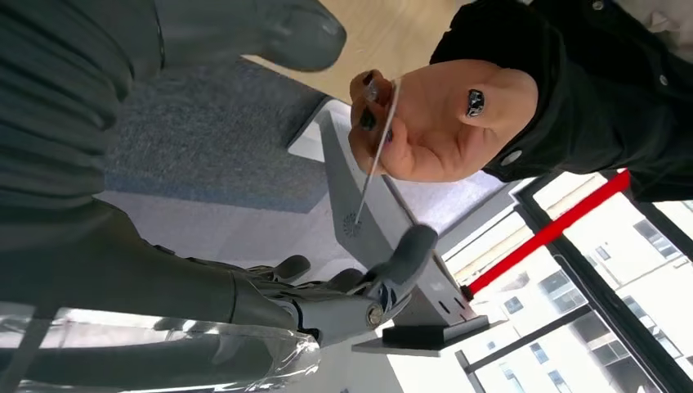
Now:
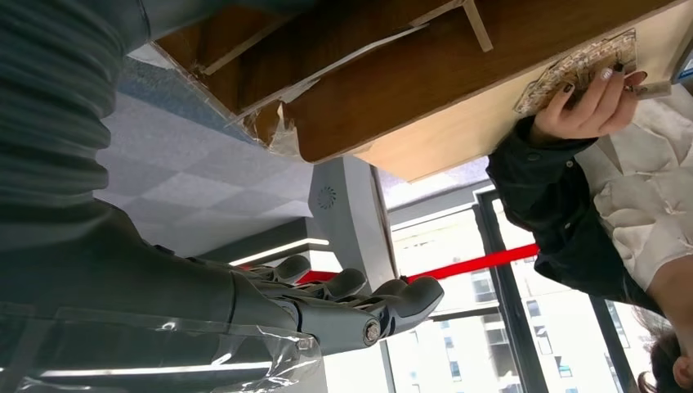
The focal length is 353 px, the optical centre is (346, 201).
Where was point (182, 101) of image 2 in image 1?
[192, 185]
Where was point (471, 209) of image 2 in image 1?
[515, 211]
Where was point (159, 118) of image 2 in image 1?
[176, 209]
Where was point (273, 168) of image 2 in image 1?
[299, 229]
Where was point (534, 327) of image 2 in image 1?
[642, 315]
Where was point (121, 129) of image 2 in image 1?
[145, 232]
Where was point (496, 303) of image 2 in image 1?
[585, 302]
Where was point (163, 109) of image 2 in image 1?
[176, 198]
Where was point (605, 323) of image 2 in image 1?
out of view
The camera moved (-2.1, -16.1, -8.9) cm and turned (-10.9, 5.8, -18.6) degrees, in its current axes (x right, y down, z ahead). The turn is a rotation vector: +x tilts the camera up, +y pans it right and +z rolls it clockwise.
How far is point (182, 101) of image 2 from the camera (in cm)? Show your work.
Match in image 1: (192, 185)
Lens distortion: small
With the camera's turn undone = (192, 185) rotated by (10.9, -5.8, 18.6) degrees = (166, 55)
Parallax in y = 55 - 101 = -46 px
Pixels from centre = 55 - 201 = -146 px
Depth = (focal length · move down - pixels from centre · move ahead) / parallax = (353 · (-16.1) - (-146) · (-8.9)) / (-46) = (-5683.3 - 1299.4) / (-46) = -6982.7 / (-46) = 151.8 cm
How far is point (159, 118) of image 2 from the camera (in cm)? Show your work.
Match in image 1: (176, 209)
Lens distortion: small
With the camera's turn undone = (176, 209) rotated by (10.9, -5.8, 18.6) degrees = (142, 75)
Parallax in y = 75 - 118 = -43 px
Pixels from centre = 75 - 201 = -126 px
Depth = (focal length · move down - pixels from centre · move ahead) / parallax = (353 · (-16.1) - (-126) · (-8.9)) / (-43) = (-5683.3 - 1121.4) / (-43) = -6804.7 / (-43) = 158.2 cm
